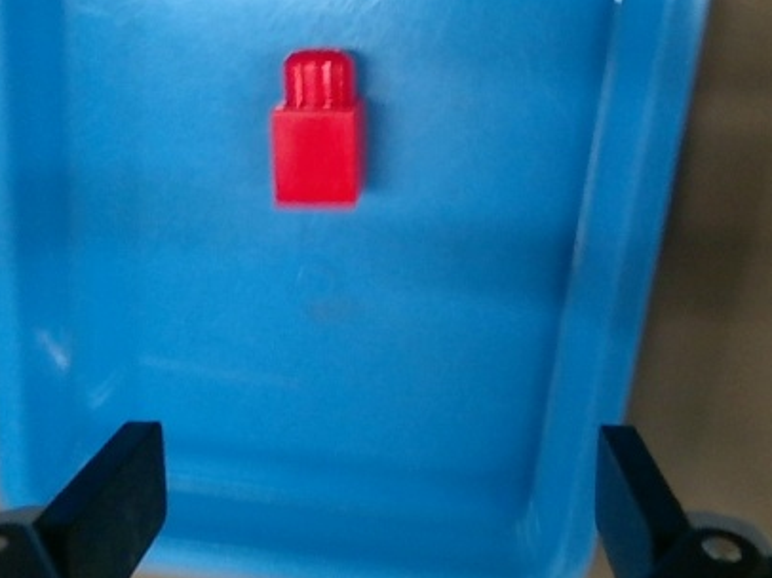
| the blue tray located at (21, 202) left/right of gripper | left |
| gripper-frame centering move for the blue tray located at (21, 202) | left: 15 centimeters and up: 5 centimeters |
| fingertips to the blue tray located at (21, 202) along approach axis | 13 centimeters |
